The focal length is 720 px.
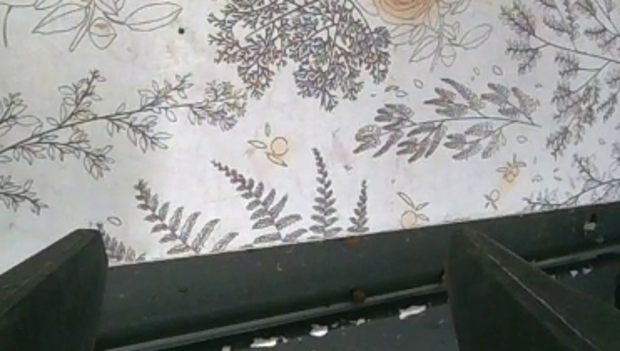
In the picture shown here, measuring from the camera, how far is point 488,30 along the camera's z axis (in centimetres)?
32.4

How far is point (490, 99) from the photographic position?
330 mm

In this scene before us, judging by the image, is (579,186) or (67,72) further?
(579,186)

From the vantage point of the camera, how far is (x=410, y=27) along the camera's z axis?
0.983 ft

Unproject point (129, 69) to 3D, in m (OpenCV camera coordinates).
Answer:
(-0.060, -0.036, 0.237)

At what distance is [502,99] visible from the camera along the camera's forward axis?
0.33m

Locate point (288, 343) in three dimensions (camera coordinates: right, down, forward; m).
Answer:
(-0.009, 0.066, 0.285)

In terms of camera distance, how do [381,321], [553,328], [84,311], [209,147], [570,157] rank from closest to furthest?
[553,328]
[84,311]
[209,147]
[381,321]
[570,157]

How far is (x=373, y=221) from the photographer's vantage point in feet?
0.99

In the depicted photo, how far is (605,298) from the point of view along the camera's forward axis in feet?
1.28

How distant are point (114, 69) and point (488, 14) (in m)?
0.17

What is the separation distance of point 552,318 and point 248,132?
0.18m

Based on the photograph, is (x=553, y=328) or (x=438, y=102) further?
(x=438, y=102)

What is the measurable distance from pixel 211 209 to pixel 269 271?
1.49 inches

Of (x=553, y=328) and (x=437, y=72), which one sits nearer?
(x=553, y=328)

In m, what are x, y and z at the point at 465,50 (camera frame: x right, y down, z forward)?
(0.068, -0.055, 0.318)

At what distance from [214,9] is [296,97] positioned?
4.6cm

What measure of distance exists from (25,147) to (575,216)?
0.28m

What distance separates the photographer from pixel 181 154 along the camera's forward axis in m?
0.25

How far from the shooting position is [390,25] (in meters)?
0.29

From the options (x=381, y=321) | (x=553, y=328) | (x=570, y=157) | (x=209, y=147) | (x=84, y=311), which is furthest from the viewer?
(x=570, y=157)

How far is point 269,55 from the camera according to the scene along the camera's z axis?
26.5 centimetres

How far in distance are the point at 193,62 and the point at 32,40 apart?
0.178 feet
